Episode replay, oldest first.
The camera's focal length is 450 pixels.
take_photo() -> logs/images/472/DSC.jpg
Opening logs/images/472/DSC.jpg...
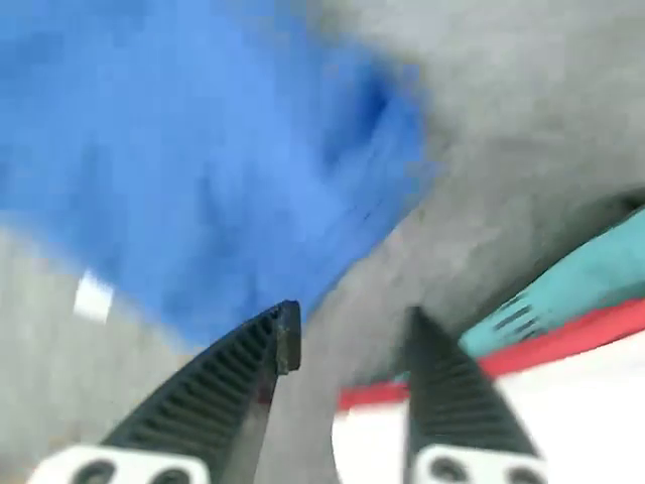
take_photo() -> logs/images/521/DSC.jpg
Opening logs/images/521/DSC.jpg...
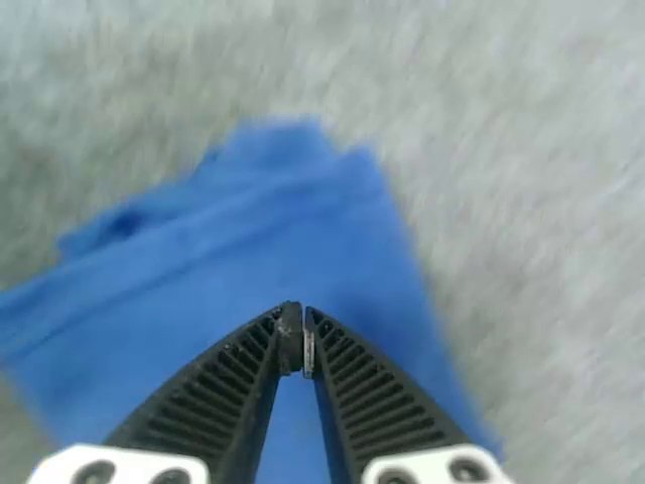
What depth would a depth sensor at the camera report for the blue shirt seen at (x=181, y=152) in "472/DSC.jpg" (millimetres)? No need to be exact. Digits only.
193
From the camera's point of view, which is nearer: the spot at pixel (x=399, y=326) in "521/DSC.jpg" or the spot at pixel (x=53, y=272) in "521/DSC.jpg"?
spot at pixel (x=53, y=272) in "521/DSC.jpg"
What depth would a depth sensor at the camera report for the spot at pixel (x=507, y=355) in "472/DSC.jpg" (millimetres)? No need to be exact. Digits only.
193
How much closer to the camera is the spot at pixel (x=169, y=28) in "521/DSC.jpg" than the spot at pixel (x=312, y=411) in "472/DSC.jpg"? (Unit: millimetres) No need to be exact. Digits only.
51
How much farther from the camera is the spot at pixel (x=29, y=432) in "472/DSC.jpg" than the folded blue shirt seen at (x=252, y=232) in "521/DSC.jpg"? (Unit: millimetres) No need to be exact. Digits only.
35
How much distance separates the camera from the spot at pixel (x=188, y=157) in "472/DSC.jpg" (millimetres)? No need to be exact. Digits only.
194
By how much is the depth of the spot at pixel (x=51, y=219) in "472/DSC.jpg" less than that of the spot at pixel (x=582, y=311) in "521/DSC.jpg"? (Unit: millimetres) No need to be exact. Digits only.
36
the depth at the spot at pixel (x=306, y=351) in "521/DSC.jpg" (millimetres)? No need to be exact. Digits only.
121
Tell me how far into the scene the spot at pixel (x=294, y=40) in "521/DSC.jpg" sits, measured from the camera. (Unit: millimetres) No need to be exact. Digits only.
198
